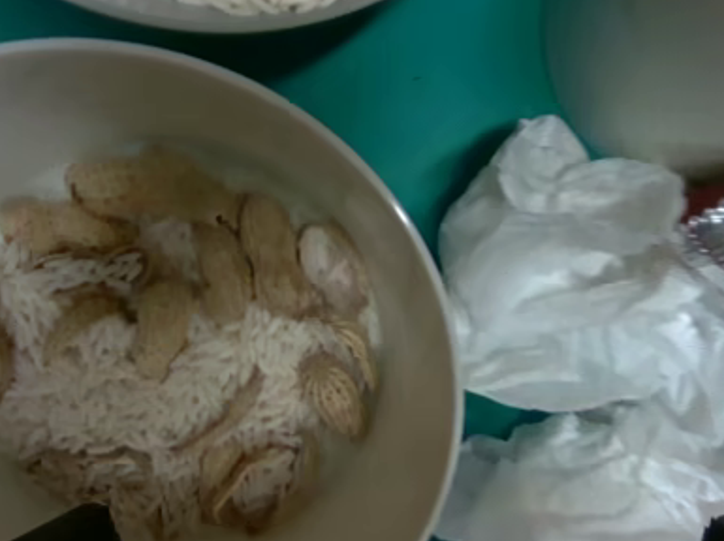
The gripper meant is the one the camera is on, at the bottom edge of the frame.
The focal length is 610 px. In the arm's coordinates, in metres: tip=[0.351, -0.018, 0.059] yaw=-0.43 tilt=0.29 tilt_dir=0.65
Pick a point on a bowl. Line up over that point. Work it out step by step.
Bowl: pixel (2, 111)
Spot straight below the gripper: (378, 427)
Gap right in the picture: about -0.066 m
Gap up in the picture: about 0.067 m
Picture right, in the arm's axes = (cos(yaw), sin(yaw)) = (cos(-0.43), sin(-0.43)) = (0.909, -0.417)
Picture up, in the arm's axes = (-sin(yaw), cos(yaw)) = (0.417, 0.909)
Move = gap right * picture right + gap up * picture up = -0.066 * (0.909, -0.417) + 0.067 * (0.417, 0.909) = (-0.032, 0.088) m
New position = tip + move = (0.351, -0.018) + (-0.032, 0.088) = (0.319, 0.070) m
Length of the move = sqrt((-0.032)^2 + 0.088^2) = 0.094 m
Lined up before the move (within 0.02 m)? 0.094 >= 0.02, so no
